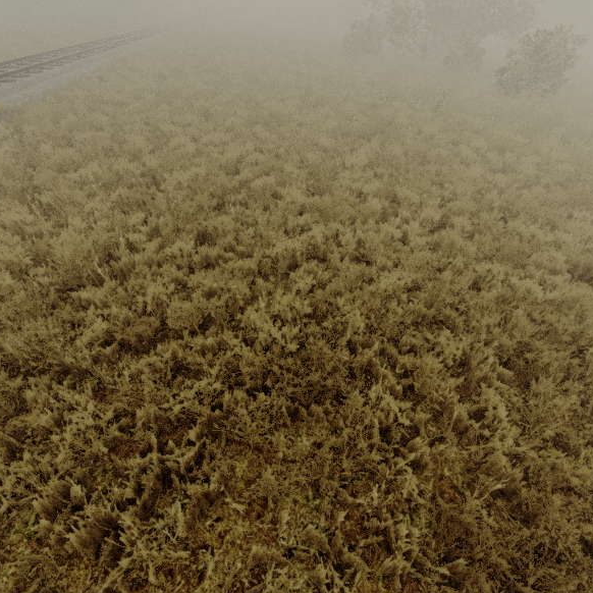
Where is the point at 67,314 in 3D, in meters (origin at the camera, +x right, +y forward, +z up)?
(-3.19, 4.55, -0.24)

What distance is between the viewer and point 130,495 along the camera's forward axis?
291 centimetres

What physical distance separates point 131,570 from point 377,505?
2183 mm

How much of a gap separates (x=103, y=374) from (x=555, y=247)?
8191 mm

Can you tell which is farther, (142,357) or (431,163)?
(431,163)

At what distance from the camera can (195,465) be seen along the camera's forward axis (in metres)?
3.21

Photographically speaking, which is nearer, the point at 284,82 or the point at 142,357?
the point at 142,357

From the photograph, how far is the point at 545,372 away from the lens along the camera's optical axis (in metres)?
4.15

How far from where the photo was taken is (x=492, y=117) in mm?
13560

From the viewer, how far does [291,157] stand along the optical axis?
30.1 feet

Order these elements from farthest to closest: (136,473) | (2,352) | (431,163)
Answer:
1. (431,163)
2. (2,352)
3. (136,473)

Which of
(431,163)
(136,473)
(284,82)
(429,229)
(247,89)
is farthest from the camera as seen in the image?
(284,82)

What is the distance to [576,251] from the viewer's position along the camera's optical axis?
596cm

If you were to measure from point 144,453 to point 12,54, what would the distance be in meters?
26.1

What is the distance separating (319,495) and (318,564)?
2.00 ft

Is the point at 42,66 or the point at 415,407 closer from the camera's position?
the point at 415,407

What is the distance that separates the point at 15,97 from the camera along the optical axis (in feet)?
38.3

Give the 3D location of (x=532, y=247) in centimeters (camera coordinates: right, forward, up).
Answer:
(451, 623, 95)

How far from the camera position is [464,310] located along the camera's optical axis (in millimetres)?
5247

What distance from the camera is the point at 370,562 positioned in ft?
9.14

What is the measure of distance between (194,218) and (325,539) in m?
5.33

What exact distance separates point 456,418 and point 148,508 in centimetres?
328
